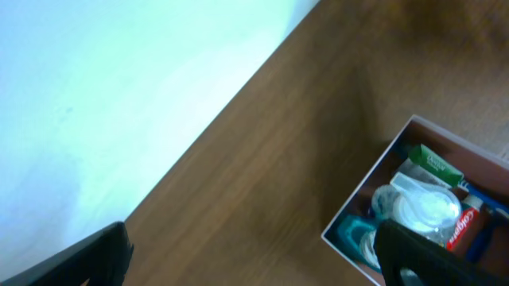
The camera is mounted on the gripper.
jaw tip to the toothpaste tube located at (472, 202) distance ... 0.37 meters
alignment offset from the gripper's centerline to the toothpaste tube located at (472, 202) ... right: 0.28 meters / down: 0.14 meters
